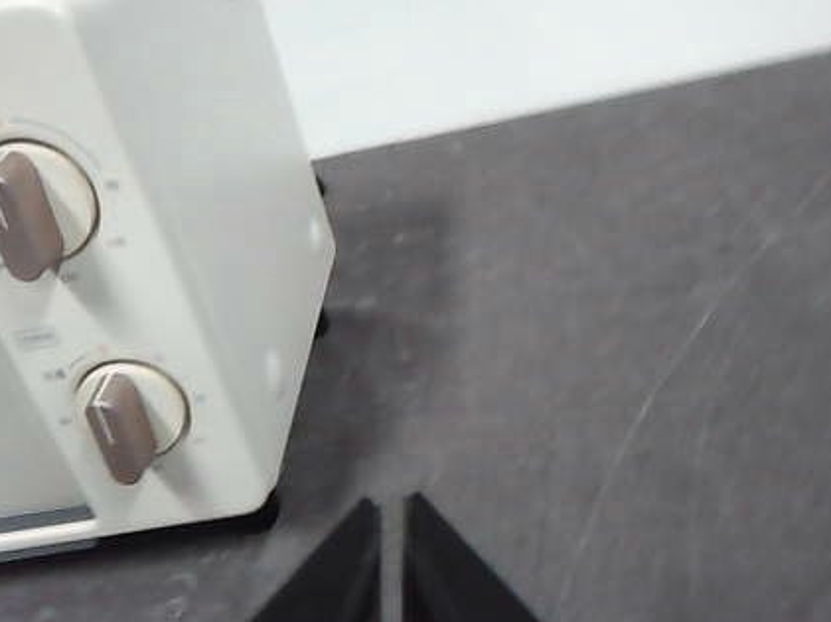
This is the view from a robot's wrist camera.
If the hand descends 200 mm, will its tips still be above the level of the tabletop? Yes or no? no
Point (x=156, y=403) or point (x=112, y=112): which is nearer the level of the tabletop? point (x=156, y=403)
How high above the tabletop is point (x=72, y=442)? about 68 mm
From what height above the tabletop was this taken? about 221 mm
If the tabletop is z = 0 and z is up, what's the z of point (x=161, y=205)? about 141 mm
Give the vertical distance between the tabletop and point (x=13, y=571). about 0 mm
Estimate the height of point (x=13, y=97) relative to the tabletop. about 181 mm
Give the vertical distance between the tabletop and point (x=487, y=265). about 0 mm
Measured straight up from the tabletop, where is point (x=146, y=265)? about 126 mm
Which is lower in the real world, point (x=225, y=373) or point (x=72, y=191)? point (x=225, y=373)
